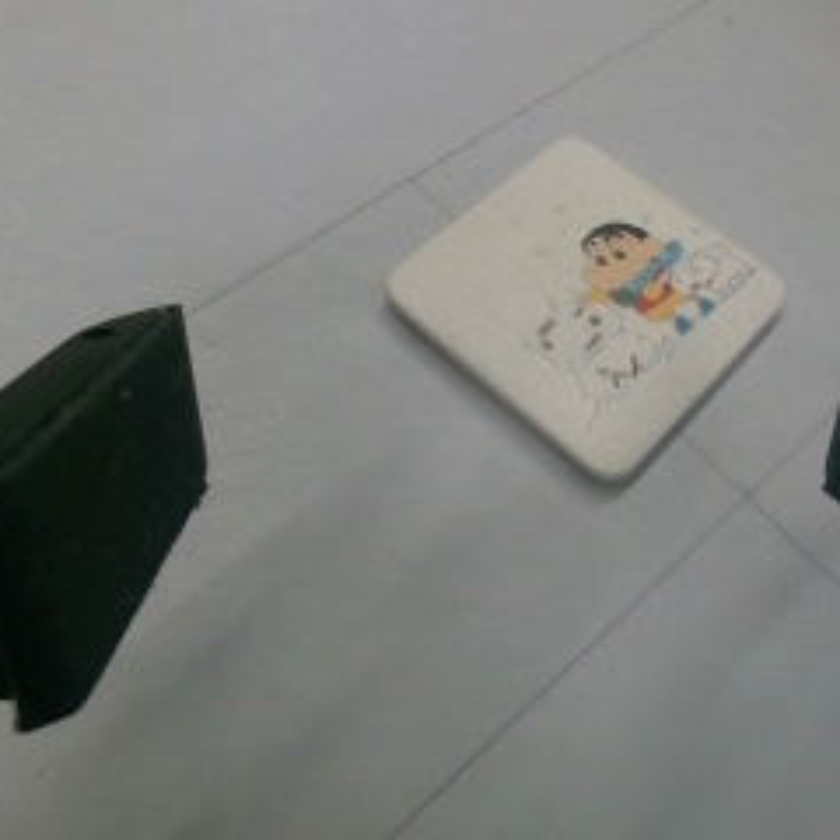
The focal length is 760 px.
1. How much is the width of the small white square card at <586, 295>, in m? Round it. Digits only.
0.06
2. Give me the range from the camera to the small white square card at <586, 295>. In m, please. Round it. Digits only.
0.14
